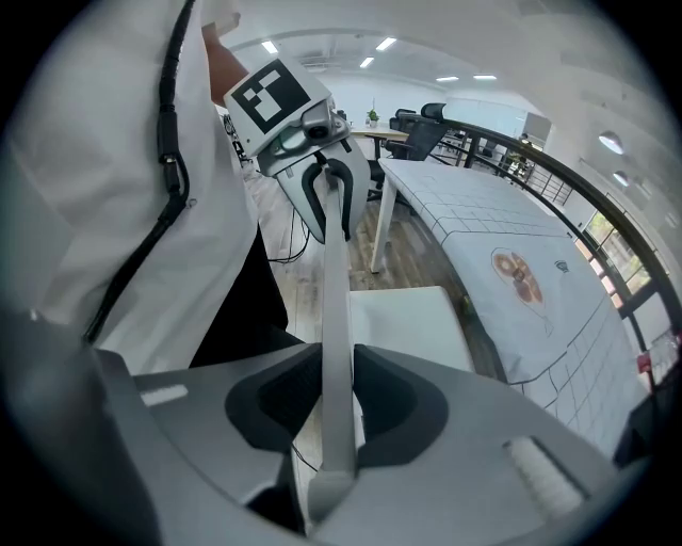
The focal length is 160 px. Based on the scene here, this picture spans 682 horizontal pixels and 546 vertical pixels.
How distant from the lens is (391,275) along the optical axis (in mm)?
1160

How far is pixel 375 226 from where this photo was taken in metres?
1.547

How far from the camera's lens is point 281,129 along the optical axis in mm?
126

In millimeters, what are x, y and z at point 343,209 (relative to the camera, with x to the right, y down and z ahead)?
(3, -68, 183)

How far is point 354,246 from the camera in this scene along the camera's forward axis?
136.9 cm

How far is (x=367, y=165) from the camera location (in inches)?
6.33

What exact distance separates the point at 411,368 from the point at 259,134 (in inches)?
8.70

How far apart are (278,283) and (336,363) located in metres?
1.149

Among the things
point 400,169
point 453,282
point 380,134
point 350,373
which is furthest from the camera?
point 380,134

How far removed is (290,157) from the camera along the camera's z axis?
0.509 ft

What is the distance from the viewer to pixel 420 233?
1.466 metres

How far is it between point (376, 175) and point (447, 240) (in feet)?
4.221

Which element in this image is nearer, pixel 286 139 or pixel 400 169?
pixel 286 139

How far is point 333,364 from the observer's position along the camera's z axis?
0.097 m

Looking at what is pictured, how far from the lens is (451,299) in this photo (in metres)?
1.004

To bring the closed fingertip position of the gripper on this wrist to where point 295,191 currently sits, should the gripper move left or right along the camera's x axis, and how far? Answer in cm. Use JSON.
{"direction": "left", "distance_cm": 4.5}

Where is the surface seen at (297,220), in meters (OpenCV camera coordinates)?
(-0.464, -0.511, 1.667)

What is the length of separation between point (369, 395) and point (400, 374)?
35 millimetres

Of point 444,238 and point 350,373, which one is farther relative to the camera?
point 444,238

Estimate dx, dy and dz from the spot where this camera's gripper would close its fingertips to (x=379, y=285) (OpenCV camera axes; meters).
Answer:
(0.282, 0.072, 1.006)

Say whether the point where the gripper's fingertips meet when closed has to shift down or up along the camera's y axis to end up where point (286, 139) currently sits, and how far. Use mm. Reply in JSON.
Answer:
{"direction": "up", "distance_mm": 190}

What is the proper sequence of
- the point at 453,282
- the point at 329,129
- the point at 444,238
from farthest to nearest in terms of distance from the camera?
the point at 453,282 > the point at 444,238 > the point at 329,129

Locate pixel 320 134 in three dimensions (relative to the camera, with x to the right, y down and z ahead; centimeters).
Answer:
(-2.1, -13.4, 13.5)

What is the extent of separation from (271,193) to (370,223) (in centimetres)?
160.6

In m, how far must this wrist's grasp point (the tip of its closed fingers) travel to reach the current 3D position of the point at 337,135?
0.197

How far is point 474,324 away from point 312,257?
1.301 meters
